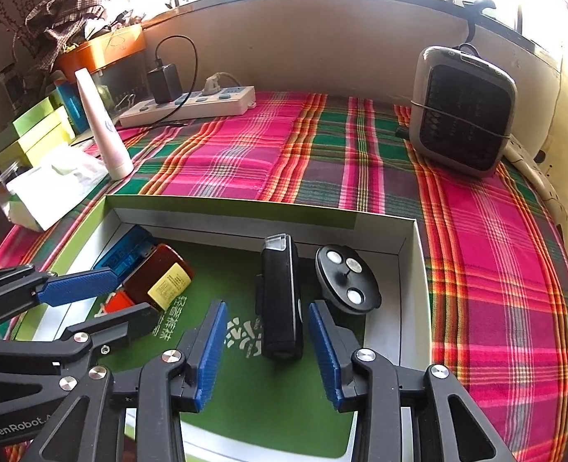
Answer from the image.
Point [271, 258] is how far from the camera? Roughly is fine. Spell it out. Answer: fourteen centimetres
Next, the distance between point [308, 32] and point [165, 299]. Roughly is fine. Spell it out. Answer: forty-seven centimetres
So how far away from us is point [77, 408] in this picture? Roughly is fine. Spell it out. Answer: four centimetres
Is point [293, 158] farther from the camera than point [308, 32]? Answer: nope
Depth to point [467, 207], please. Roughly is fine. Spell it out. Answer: twenty centimetres
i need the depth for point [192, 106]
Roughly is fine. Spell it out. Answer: thirty-five centimetres
